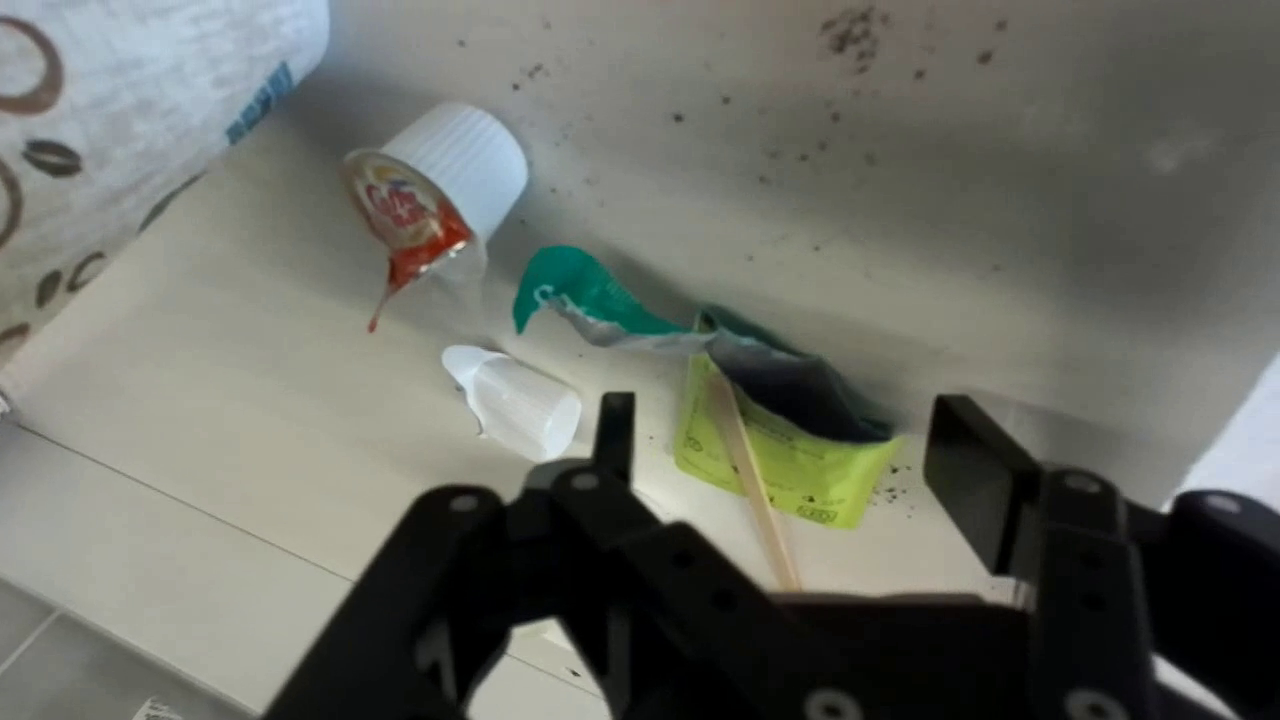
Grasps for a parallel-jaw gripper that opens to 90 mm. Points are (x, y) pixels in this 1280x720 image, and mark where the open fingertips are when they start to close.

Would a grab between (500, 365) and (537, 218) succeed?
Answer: No

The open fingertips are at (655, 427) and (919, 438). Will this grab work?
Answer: No

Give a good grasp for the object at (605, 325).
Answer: [[647, 425], [916, 510]]

